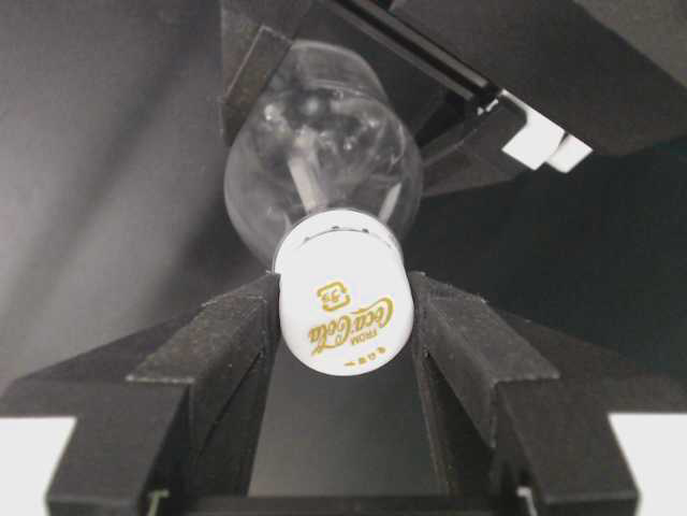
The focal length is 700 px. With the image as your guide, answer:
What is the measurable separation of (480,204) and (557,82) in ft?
0.727

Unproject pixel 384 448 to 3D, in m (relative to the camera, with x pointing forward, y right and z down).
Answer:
(0.413, 0.027, 0.107)

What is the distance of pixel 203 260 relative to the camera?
349mm

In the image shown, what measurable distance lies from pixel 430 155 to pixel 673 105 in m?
0.131

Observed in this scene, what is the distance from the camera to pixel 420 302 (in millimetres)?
140

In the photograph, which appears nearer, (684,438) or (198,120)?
(684,438)

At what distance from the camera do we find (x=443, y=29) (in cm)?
12.9

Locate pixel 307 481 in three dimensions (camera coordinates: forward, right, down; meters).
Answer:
(0.418, -0.019, 0.127)

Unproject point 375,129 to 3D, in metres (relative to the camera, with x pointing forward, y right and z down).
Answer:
(0.200, 0.010, -0.040)

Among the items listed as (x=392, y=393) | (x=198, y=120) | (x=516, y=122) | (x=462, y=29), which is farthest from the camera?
(x=392, y=393)

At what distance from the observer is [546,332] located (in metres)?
0.108

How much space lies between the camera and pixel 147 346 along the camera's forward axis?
10.2cm

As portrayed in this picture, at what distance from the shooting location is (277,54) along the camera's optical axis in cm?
21.1

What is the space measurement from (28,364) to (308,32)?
0.222 meters

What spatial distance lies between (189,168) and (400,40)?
5.59 inches

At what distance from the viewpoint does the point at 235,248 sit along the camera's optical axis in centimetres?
34.8

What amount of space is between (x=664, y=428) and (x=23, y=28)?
0.302m

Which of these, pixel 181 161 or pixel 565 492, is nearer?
pixel 565 492

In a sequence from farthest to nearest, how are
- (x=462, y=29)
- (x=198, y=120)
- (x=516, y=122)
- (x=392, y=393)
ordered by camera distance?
1. (x=392, y=393)
2. (x=198, y=120)
3. (x=516, y=122)
4. (x=462, y=29)

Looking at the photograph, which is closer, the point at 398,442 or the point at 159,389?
the point at 159,389

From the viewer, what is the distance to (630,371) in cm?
9.0

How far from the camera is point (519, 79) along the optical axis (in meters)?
0.136

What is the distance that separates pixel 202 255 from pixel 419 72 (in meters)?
0.137
